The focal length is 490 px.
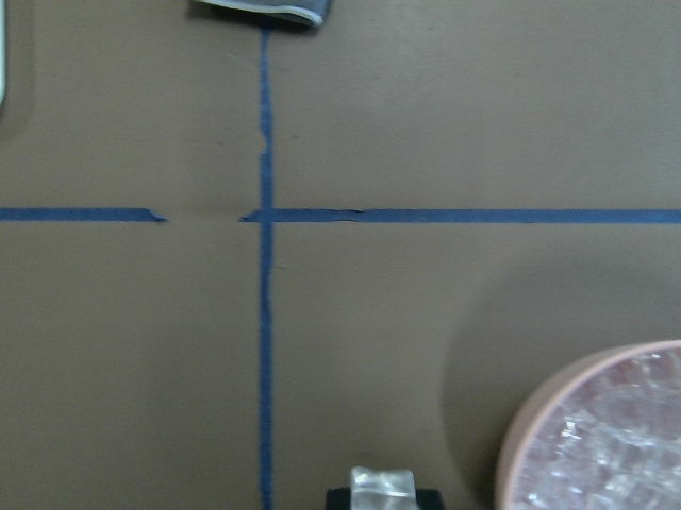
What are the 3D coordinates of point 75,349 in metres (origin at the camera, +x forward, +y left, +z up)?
(0.361, 0.196, -0.070)

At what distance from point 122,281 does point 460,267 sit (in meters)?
0.247

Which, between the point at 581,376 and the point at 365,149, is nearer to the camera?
the point at 581,376

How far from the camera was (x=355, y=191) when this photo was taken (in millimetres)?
360

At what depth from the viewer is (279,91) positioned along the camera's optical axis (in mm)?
363

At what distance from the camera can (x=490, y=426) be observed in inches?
13.84

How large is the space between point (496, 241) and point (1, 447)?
39.3 centimetres

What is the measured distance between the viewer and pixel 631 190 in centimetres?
35.5

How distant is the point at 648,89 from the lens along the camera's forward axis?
0.357 metres

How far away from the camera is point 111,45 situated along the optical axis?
0.367 meters

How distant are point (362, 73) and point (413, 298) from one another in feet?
0.554

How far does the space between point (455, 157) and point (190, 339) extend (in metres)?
0.235

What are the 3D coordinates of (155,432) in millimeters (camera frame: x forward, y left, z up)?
(358, 135, -131)

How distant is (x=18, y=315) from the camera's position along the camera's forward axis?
0.363 meters

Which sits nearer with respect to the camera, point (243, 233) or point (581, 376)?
point (581, 376)

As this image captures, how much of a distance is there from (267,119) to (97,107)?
128 millimetres

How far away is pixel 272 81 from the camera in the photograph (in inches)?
14.31

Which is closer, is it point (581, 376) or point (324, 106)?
point (581, 376)

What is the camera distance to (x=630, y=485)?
288mm

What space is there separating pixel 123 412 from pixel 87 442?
0.113 ft

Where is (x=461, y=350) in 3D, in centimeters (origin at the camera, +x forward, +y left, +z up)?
(35.4, -8.6, -7.0)
